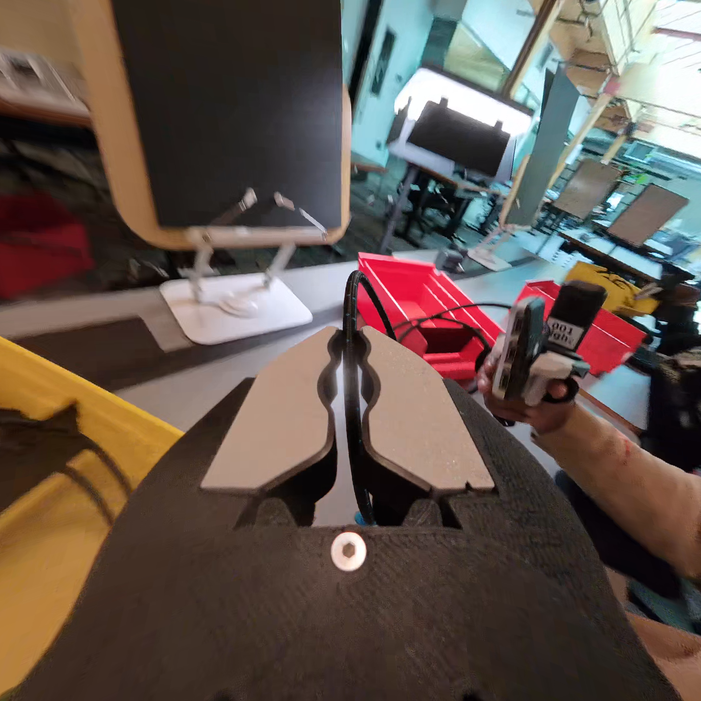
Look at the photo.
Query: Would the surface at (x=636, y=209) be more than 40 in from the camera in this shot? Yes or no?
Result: yes
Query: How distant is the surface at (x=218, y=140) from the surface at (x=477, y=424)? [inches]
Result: about 16.8 in
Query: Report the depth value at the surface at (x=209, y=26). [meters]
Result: about 0.313 m
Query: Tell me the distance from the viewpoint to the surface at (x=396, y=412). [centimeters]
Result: about 8.3 cm
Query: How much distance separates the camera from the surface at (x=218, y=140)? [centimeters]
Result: about 34.9 cm
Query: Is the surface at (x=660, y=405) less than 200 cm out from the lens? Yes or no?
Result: yes
